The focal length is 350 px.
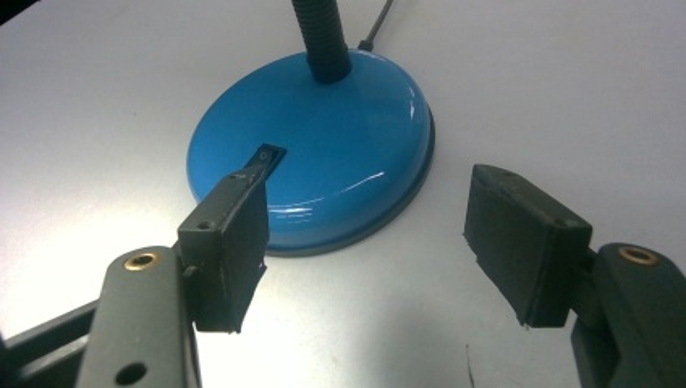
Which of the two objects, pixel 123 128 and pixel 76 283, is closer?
pixel 76 283

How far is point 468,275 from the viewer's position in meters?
0.147

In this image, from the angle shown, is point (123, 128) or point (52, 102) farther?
point (52, 102)

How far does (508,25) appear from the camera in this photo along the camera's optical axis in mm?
241

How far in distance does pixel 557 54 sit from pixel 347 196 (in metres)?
0.167

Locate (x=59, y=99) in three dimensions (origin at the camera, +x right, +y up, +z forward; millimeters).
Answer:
(-249, 83, 306)

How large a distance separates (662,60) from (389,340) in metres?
0.216

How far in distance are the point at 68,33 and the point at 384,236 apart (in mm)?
453

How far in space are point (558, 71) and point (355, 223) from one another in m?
0.156

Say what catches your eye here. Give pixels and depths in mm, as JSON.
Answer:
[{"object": "black rocker switch", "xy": [267, 152], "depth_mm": 175}]

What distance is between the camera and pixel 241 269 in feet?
0.261

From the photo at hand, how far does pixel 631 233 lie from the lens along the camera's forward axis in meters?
0.144

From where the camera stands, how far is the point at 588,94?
19.1 cm

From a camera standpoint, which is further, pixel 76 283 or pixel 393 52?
pixel 393 52

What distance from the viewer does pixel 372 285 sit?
153mm

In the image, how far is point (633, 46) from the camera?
8.13 inches

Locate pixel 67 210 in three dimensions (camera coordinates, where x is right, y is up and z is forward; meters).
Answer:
(-0.172, -0.011, 0.218)

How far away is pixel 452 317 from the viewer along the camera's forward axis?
0.455 ft
